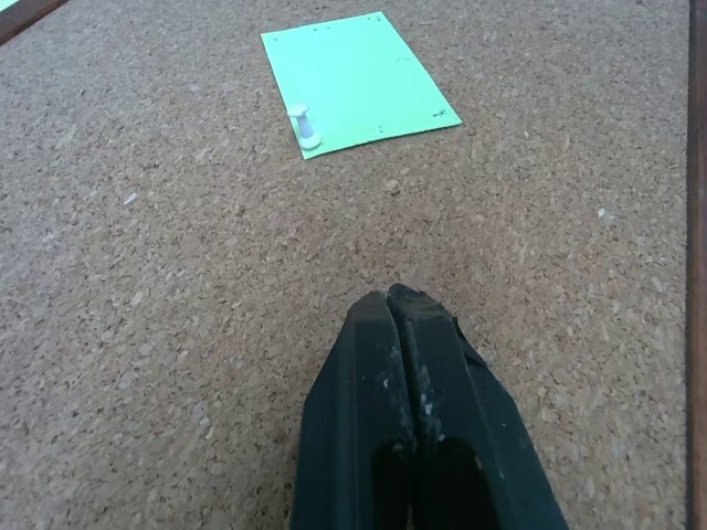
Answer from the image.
Determine whether the spot at pixel (90, 89) is positioned at a distance of less than 9 centimeters from the camera.
a) No b) Yes
a
distance from camera to the spot at pixel (586, 98)?
a) 21.8 centimeters b) 9.6 centimeters c) 14.5 centimeters d) 33.0 centimeters
c
Does the spot at pixel (83, 218) fall at a range of less than 30 centimeters from the camera?
a) No b) Yes
b
